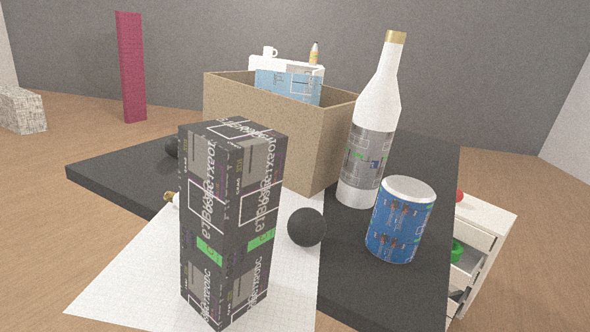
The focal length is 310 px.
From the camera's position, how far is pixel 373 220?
455 millimetres

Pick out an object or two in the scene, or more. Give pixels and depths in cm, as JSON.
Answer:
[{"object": "bottle", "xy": [372, 130], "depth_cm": 51.6}, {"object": "ball", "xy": [172, 146], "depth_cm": 64.0}, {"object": "box", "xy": [290, 85], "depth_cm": 65.2}]

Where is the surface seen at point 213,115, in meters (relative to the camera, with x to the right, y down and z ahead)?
(-0.175, -0.108, 0.677)

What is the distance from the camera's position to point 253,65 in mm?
2395

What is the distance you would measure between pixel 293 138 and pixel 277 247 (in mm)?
205

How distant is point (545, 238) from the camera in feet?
7.24

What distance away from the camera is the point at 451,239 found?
0.53 metres

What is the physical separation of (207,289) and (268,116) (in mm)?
355

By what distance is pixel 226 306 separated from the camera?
0.31 m

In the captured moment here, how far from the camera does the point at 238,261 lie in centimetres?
29.5

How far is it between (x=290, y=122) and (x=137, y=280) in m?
0.34

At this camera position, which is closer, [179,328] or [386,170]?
[179,328]

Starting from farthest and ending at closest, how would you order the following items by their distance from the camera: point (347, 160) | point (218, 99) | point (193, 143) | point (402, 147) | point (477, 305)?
1. point (477, 305)
2. point (402, 147)
3. point (218, 99)
4. point (347, 160)
5. point (193, 143)

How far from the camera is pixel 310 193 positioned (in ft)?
1.91

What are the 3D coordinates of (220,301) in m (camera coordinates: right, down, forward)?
(-0.070, 0.128, 0.297)

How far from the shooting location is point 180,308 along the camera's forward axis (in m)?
0.34

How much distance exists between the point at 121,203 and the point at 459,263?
4.353 ft

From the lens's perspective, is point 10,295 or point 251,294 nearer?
point 251,294
